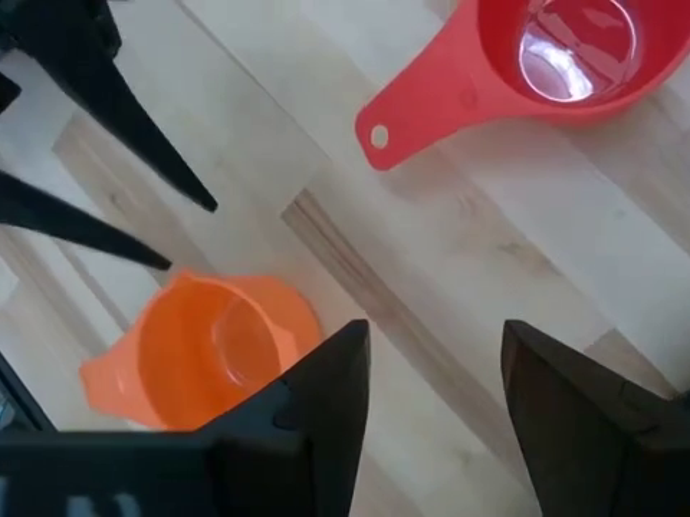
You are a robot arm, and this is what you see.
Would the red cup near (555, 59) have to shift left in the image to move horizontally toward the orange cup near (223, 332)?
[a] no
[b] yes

b

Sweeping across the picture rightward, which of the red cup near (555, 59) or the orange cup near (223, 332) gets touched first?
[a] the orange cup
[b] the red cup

a

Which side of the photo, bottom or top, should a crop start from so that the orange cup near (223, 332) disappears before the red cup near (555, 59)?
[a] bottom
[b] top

a

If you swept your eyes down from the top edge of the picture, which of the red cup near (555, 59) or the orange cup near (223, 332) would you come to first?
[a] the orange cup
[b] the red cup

b

